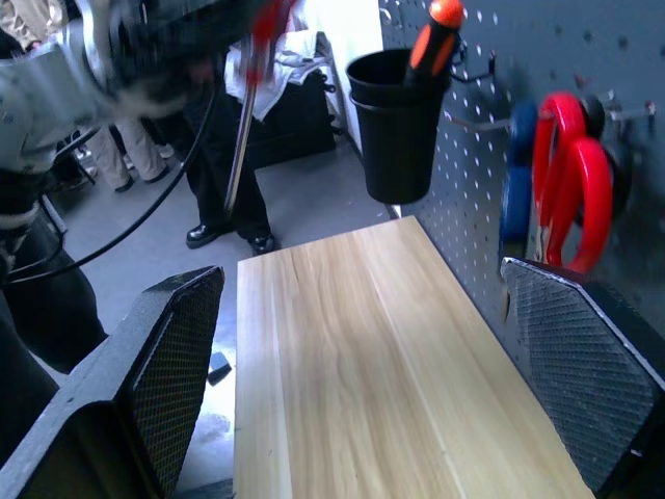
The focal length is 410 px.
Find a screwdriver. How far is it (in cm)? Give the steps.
Pixel: (437, 44)
Endpoints: (418, 37), (455, 52)
Apparent size = sqrt((455 - 418)^2 + (52 - 37)^2) = 40 px
Actual size ≈ 2.8 cm
Distance = focal length * actual size / apparent size = 410 * 2.8 / 40 = 28.7 cm
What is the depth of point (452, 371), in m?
0.419
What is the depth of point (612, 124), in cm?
20.1
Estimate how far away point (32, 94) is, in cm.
26.5
